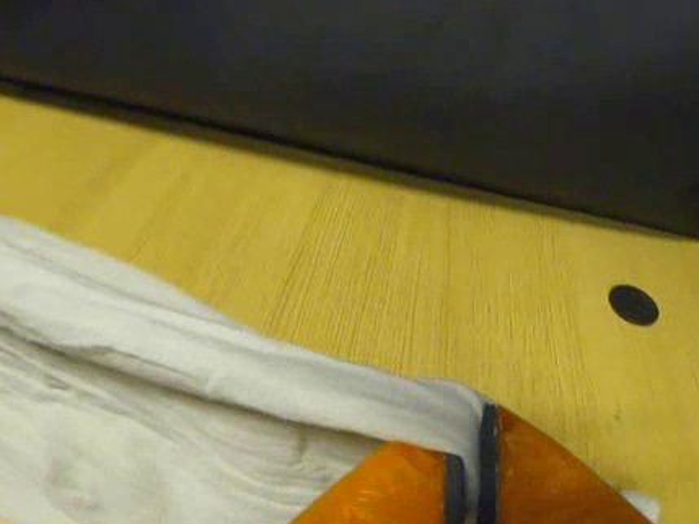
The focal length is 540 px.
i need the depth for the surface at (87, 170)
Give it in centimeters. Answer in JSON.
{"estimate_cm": 45.4}

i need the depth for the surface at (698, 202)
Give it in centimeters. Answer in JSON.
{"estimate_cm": 47.2}

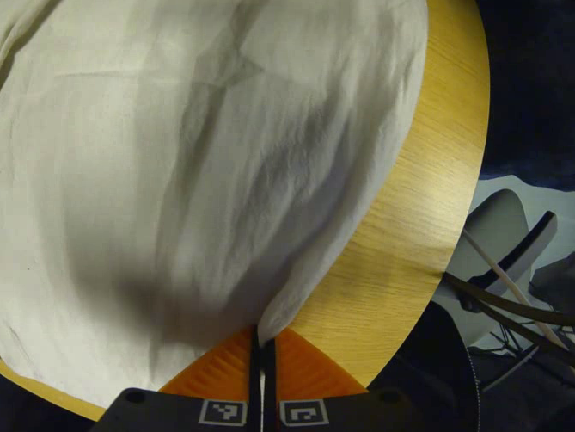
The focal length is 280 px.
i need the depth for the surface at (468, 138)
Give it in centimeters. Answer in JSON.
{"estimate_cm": 13.8}

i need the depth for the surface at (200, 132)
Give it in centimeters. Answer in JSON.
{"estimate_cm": 10.9}

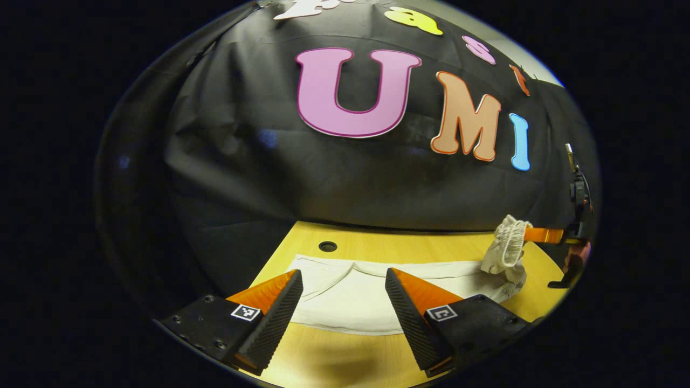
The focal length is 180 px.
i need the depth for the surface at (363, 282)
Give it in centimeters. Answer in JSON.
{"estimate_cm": 33.9}

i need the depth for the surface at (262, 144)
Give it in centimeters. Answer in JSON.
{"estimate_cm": 41.7}

